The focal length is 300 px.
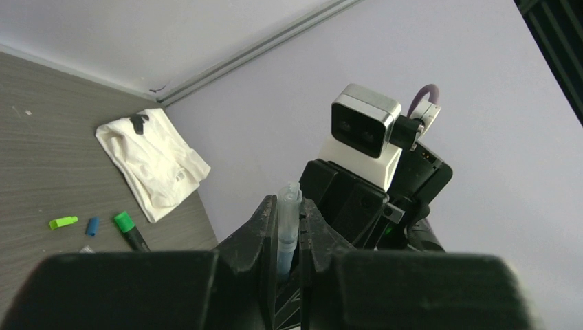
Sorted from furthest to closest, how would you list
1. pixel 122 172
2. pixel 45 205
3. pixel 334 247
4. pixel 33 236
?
pixel 122 172, pixel 45 205, pixel 33 236, pixel 334 247

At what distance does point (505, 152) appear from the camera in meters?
0.699

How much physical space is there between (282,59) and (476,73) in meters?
0.489

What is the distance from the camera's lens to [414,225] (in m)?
0.295

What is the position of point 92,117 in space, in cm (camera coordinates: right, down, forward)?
(-39.1, -9.8, 57.8)

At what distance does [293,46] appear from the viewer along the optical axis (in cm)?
81.0

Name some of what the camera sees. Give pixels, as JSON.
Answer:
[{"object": "clear pen cap", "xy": [289, 212]}]

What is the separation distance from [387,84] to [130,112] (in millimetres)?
633

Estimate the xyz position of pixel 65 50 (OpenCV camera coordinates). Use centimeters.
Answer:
(-42.2, -21.8, 55.0)

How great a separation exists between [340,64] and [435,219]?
46.4cm

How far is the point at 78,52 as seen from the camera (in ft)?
1.867

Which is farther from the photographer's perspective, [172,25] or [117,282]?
[172,25]

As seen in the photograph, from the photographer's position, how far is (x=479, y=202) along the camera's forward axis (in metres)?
0.711

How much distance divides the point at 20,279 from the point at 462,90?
0.892 meters

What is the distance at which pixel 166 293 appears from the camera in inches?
1.23

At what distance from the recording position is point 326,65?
791 millimetres

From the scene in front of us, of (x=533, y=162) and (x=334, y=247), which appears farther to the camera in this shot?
(x=533, y=162)

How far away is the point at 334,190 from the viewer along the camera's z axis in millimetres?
210
